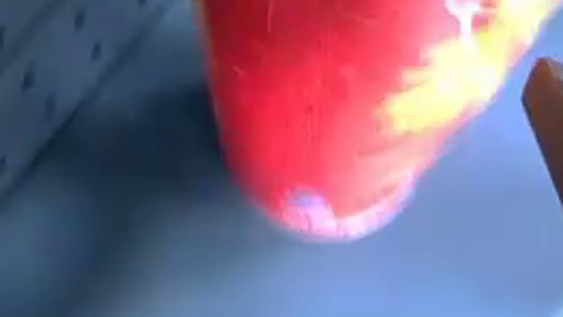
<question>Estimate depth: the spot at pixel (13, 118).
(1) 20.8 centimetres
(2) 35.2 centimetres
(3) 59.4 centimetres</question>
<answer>(1) 20.8 centimetres</answer>
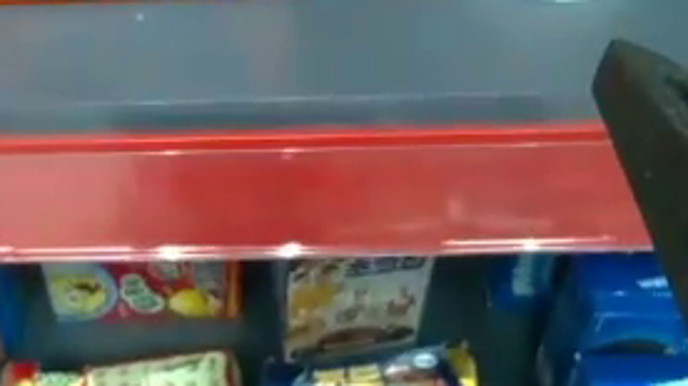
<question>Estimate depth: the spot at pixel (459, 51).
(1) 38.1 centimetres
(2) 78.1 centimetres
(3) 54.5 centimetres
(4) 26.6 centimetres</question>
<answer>(4) 26.6 centimetres</answer>
